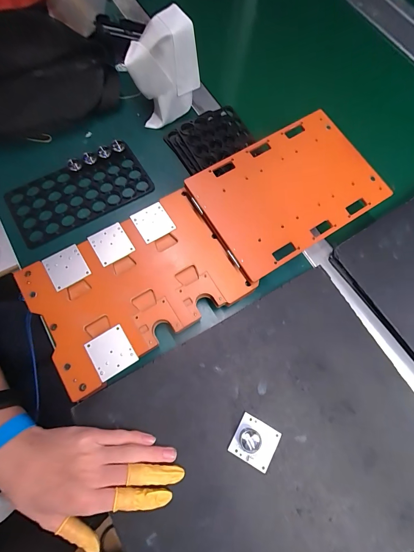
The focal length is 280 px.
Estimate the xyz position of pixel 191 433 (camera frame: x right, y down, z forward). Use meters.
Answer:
(-0.018, 0.178, 0.314)

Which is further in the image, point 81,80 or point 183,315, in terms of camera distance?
point 81,80

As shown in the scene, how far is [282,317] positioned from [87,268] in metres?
0.252

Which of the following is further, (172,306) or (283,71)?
(283,71)

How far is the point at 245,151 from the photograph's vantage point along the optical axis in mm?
375

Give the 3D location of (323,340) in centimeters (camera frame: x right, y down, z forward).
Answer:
(14.8, 8.2, 35.3)

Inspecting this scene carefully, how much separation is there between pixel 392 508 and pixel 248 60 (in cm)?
106.1

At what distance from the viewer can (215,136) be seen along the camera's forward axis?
1.404ft

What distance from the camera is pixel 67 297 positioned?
0.328 meters

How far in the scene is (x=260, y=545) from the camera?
28.6 centimetres

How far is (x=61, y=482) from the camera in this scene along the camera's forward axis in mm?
270

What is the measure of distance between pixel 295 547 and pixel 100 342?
297mm

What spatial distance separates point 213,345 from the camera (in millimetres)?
345

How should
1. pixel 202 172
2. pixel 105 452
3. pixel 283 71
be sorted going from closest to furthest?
1. pixel 105 452
2. pixel 202 172
3. pixel 283 71

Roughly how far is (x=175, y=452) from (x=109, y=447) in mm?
71

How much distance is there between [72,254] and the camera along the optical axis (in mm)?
345

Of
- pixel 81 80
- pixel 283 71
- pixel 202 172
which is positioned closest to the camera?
pixel 202 172

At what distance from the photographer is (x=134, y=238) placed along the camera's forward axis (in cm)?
35.8

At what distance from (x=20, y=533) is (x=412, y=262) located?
108.8cm

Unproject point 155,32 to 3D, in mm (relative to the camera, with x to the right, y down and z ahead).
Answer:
(-69, -323, 367)

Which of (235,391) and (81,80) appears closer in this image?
(235,391)

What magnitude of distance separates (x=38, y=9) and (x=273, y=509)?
0.788m

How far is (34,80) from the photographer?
427mm
